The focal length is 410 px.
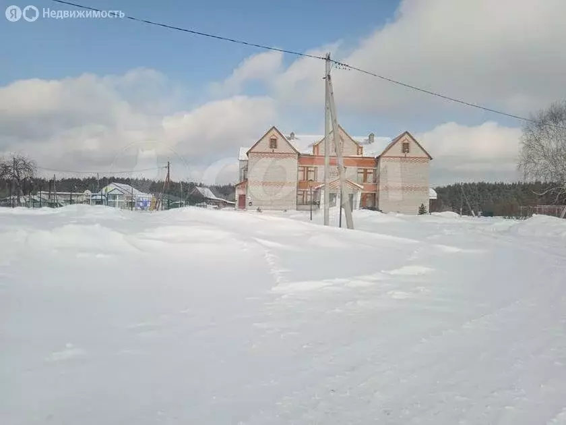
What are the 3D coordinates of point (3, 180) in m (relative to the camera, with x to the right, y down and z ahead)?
(-36.30, -4.15, 52.72)

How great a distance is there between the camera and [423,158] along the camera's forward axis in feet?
141

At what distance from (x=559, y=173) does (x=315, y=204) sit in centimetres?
2055

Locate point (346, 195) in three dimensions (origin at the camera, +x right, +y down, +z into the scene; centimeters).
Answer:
(233, -60, 1489)

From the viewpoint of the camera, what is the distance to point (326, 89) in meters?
15.2

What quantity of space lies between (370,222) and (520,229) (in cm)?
708

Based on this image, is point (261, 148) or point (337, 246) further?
point (261, 148)

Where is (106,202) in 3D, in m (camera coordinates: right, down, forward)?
(-16.60, -0.98, 38.31)

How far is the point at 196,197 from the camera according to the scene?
2446 inches

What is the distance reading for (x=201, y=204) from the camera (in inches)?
1793

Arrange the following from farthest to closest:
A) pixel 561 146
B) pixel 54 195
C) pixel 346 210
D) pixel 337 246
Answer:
pixel 54 195, pixel 561 146, pixel 346 210, pixel 337 246

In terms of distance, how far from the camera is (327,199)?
15.8 m

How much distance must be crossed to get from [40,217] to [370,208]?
35.6 metres

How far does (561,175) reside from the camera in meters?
31.9

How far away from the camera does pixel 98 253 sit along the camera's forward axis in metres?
6.77

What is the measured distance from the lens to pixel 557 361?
3.54 metres

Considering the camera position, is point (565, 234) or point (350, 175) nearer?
point (565, 234)

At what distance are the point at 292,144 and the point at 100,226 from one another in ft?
125

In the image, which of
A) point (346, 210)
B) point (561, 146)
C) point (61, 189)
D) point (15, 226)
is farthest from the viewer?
point (61, 189)

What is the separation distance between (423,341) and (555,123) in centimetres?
3602

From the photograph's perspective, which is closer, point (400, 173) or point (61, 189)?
point (400, 173)

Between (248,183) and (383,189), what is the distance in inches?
559

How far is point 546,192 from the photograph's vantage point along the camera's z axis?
108 feet
